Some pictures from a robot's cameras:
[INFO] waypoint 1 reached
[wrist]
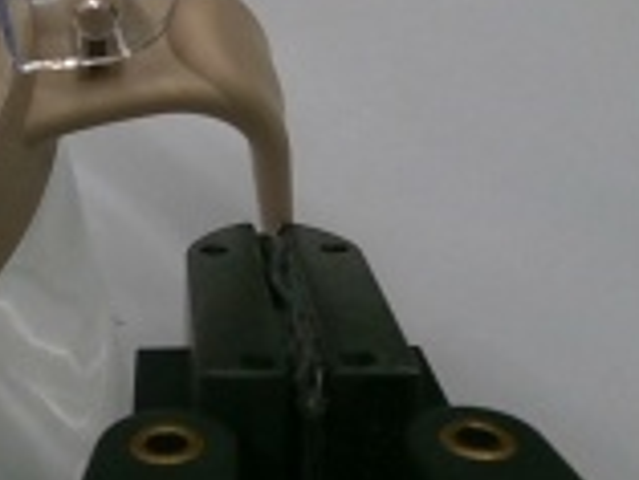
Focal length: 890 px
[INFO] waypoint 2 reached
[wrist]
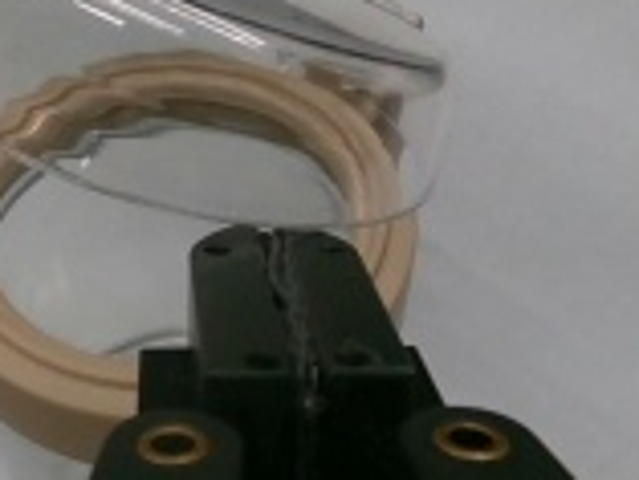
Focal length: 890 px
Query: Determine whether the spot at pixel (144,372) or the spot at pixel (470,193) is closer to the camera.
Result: Comparing how far the spot at pixel (144,372) and the spot at pixel (470,193) are from the camera, the nearer is the spot at pixel (144,372).
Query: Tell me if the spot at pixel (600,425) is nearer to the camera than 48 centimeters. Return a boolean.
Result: true
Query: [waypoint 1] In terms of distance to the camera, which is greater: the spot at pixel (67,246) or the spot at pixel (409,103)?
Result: Between the spot at pixel (67,246) and the spot at pixel (409,103), the one lying at greater depth is the spot at pixel (409,103).
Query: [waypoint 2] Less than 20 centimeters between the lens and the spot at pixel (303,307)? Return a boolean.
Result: true
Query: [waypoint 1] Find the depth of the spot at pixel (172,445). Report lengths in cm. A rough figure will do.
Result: The camera sees the spot at pixel (172,445) at a depth of 7 centimeters.
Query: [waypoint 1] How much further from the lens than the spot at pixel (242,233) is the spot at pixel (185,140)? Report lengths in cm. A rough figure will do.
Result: The difference in camera distance, the spot at pixel (185,140) minus the spot at pixel (242,233), is 9 centimeters.
